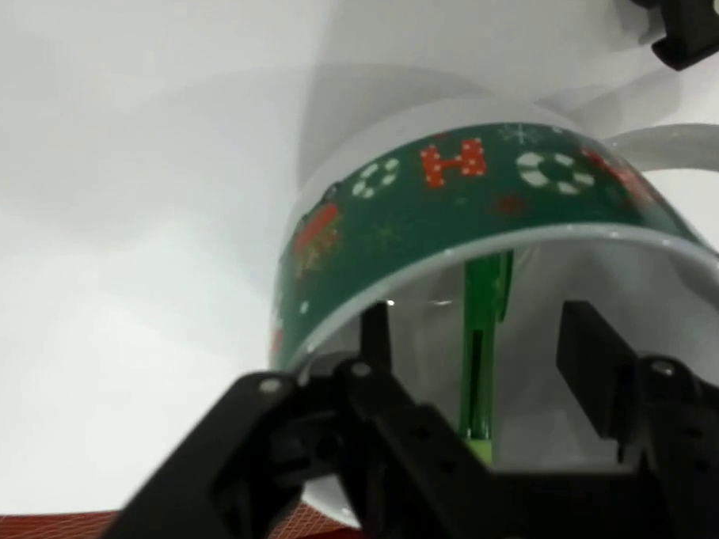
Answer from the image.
Checking: how far is the green pen at (479,366) from my camera right now? Reply in plain English.
Close to 173 mm.

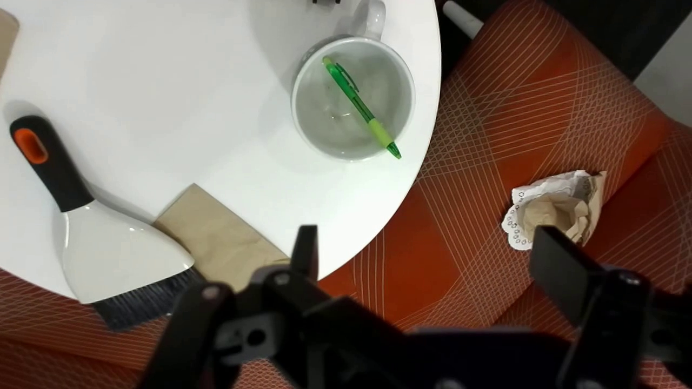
Checking: how far is the mug cup at (303,116) from my camera right now? Reply in plain English.
Close to 423 mm.

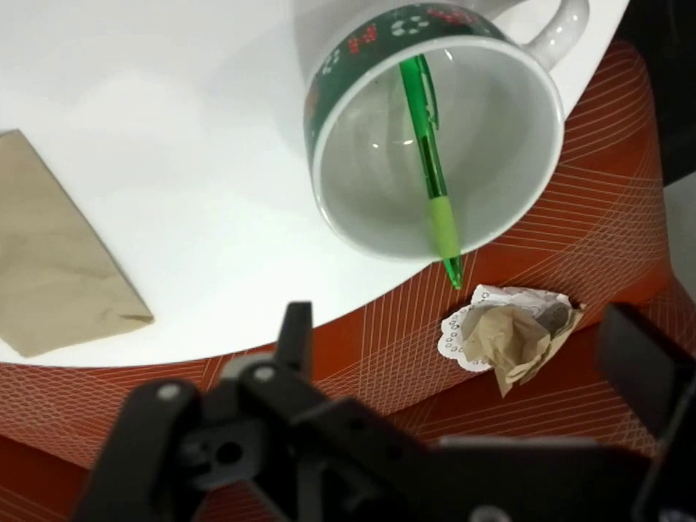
Checking: how far is the pen at (424,134) from my camera right now? Reply in plain English.
Close to 277 mm.

